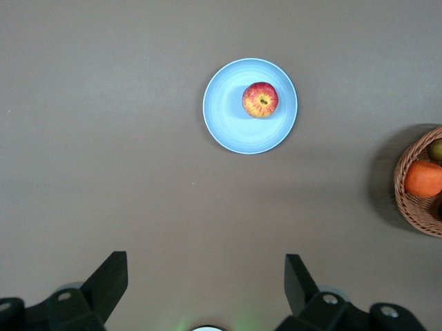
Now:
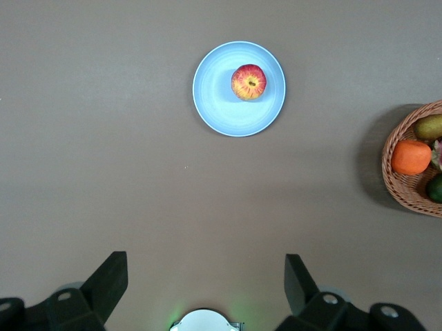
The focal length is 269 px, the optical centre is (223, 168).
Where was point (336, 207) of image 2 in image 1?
[346, 226]
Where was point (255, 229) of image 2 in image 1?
[262, 247]
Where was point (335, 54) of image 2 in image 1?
[349, 72]
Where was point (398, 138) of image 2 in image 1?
[412, 160]
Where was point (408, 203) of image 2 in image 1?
[421, 226]
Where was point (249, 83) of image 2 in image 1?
[261, 101]
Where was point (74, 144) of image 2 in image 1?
[81, 157]
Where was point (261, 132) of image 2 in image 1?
[271, 149]
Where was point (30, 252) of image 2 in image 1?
[33, 264]
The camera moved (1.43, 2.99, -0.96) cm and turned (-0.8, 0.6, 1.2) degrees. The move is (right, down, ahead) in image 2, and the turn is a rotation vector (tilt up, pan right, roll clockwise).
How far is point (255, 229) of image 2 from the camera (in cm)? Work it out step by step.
Same point in image 1: (262, 247)
Lens distortion: small
With the camera's turn undone = (262, 247) rotated by (0.8, -0.6, -1.2) degrees = (261, 242)
Shift in y = 242 - 229 = 13 px
Pixels from centre = 242 - 168 = 74 px
Depth = (focal length · move down - pixels from centre · move ahead) / shift = (269 · 2.99 - 74 · (-0.96)) / 13 = (804.31 - (-71.04)) / 13 = 875.35 / 13 = 67.3 cm
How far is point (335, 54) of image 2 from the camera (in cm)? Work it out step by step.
Same point in image 1: (349, 72)
Lens distortion: small
With the camera's turn undone = (349, 72) rotated by (0.8, -0.6, -1.2) degrees = (344, 66)
Shift in y = 66 - 54 = 12 px
Pixels from centre = 66 - 168 = -102 px
Depth = (focal length · move down - pixels from centre · move ahead) / shift = (269 · 2.99 - (-102) · (-0.96)) / 12 = (804.31 - 97.92) / 12 = 706.39 / 12 = 58.9 cm
